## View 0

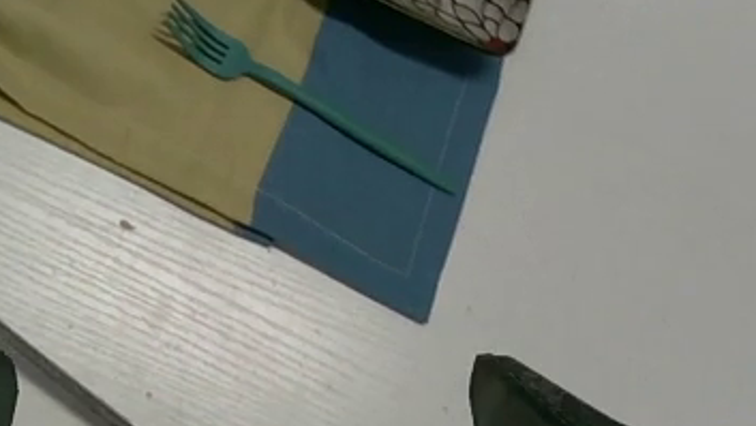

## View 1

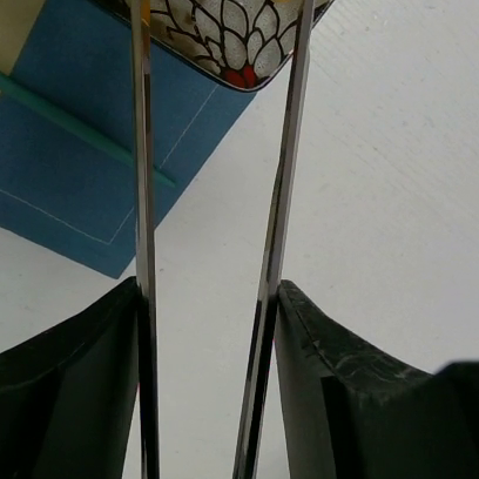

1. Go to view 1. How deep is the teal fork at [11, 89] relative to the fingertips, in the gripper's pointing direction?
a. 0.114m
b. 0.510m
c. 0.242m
a
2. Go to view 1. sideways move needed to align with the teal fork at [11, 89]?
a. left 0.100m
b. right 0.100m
a
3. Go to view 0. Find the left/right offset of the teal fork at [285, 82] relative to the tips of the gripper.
right 0.012m
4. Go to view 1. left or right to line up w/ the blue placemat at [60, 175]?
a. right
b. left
b
